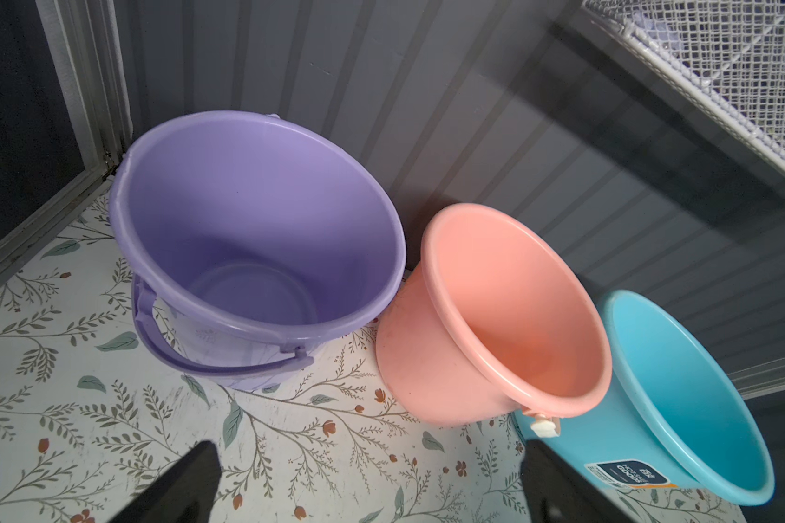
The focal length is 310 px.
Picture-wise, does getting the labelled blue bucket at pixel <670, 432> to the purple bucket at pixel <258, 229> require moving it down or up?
Up.

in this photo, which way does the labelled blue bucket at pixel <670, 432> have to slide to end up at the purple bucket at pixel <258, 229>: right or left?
Left.

